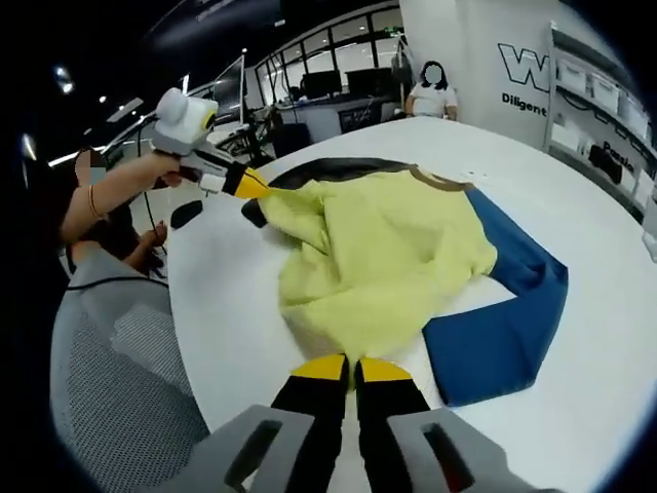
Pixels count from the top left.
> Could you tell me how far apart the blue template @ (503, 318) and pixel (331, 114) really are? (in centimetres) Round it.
Approx. 221 cm
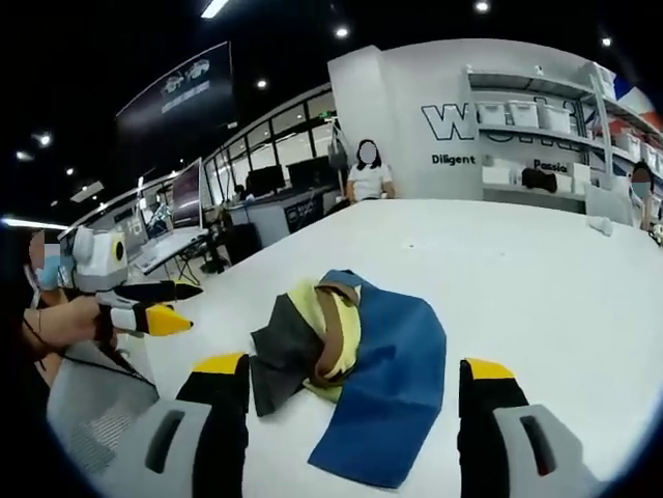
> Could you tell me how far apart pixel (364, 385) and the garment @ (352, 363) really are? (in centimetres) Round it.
Approx. 3 cm
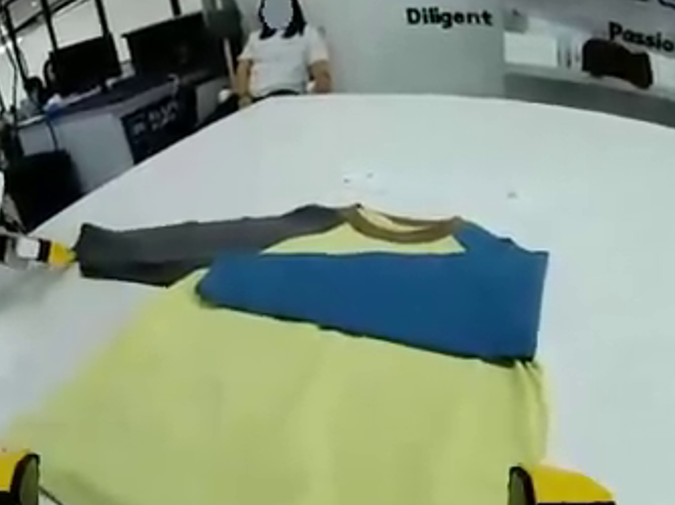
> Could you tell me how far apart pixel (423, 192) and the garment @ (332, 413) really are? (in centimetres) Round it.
Approx. 35 cm
